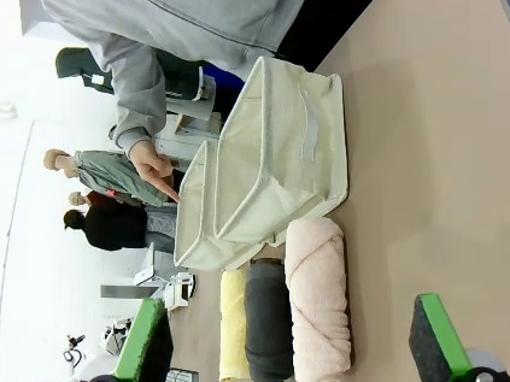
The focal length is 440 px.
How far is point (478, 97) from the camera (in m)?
0.404
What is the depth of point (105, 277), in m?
4.579
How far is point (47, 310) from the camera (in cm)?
407.0
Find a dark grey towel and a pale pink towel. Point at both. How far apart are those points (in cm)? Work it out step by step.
Dark grey towel: pixel (267, 294), depth ≈ 67.3 cm
Pale pink towel: pixel (315, 266), depth ≈ 54.1 cm
Difference in the image plane ≈ 9.7 cm
Depth difference = 67.3 - 54.1 = 13.2 cm
Total distance = √(difference in the image plane² + depth difference²) = √(9.7² + 13.2²) = 16.4 cm
